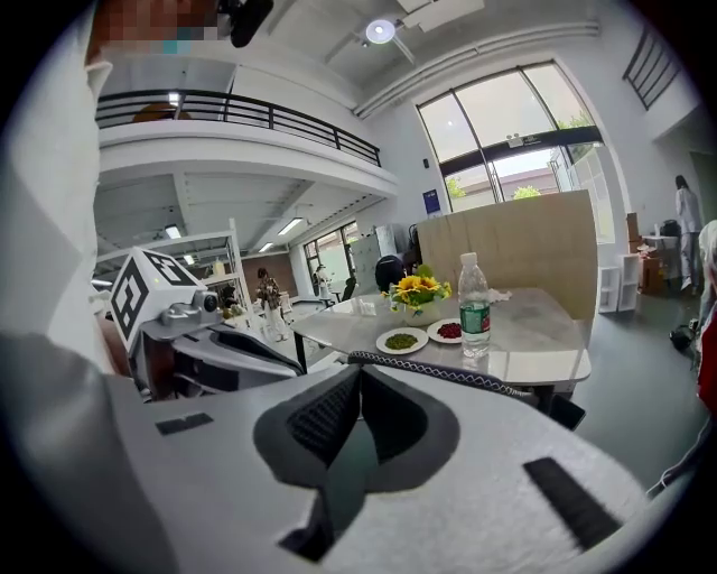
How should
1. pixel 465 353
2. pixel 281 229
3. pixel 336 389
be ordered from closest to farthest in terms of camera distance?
pixel 336 389 < pixel 465 353 < pixel 281 229

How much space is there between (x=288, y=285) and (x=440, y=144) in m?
5.89

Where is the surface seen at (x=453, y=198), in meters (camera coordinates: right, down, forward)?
(1.974, -1.771, 3.156)

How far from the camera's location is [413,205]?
11.214ft

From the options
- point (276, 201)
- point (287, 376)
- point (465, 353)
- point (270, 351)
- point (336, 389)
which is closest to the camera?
point (336, 389)

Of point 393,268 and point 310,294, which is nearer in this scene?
point 393,268

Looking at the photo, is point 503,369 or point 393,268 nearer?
point 503,369

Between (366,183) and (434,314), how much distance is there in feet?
10.38

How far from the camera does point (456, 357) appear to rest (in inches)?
13.84

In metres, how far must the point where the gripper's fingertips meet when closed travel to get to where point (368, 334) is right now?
0.52

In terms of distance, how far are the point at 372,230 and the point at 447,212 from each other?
1.79m

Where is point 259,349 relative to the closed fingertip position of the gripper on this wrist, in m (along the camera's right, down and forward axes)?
(-0.095, 0.015, 0.041)

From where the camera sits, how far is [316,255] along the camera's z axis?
17.986 feet

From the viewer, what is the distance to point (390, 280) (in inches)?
94.52

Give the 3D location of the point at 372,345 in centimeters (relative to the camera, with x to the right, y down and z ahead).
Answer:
(3.5, 20.4, 51.2)

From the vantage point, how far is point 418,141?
9.668 ft

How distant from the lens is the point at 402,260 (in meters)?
3.44

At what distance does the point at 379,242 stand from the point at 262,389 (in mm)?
3897

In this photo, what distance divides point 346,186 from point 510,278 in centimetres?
298.0

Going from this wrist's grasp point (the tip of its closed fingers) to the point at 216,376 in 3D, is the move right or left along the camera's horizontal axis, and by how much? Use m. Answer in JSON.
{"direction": "left", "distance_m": 0.095}

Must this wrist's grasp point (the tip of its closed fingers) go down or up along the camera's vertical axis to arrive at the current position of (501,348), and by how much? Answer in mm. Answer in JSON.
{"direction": "down", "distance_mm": 108}

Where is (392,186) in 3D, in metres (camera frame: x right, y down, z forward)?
(0.727, -2.199, 3.582)

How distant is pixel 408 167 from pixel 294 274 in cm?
462.9

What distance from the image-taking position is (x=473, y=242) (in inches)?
32.39

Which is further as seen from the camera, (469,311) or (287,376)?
(469,311)

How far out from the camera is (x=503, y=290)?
0.68m

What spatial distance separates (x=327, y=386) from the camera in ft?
0.25
